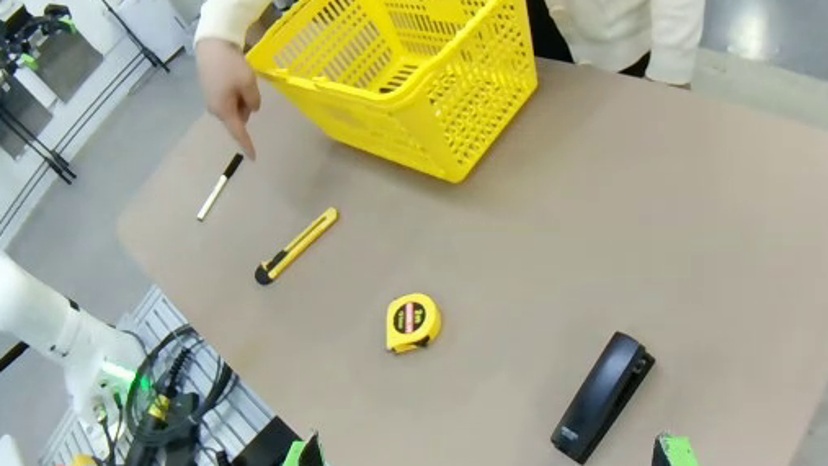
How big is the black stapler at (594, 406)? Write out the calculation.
Actual size ≈ 11.1 cm
Edge pixels: (565, 452), (637, 343)
Size in the image = sqrt((637 - 565)^2 + (452 - 343)^2) = 131 px
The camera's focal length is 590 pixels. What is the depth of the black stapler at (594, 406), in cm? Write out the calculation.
Depth = focal length * actual size / size in the image = 590 * 11.1 / 131 = 50.0 cm
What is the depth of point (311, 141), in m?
0.906
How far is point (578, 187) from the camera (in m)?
0.668
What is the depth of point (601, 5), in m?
0.794
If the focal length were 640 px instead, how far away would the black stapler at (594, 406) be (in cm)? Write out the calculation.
Depth = focal length * actual size / size in the image = 640 * 11.1 / 131 = 54.2 cm
